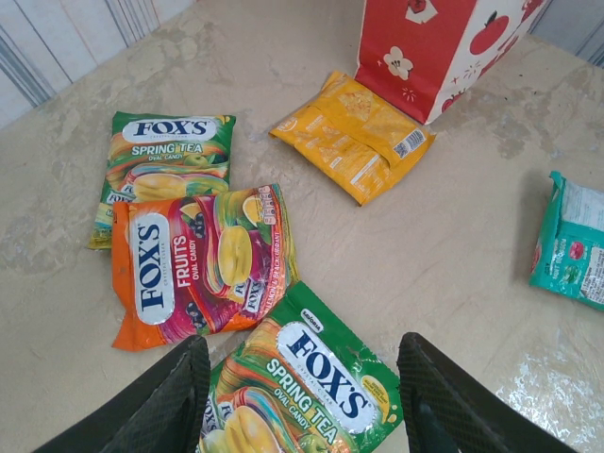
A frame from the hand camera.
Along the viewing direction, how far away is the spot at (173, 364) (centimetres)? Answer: Maybe 7.7 cm.
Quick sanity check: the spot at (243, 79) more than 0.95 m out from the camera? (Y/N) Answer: N
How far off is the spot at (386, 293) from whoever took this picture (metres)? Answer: That's 0.346 m.
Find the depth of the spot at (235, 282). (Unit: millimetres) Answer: The camera is 319 mm from the spot at (235, 282).
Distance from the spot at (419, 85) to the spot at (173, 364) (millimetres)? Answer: Just about 401 mm.
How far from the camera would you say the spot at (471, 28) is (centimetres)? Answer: 32.4 cm from the camera.
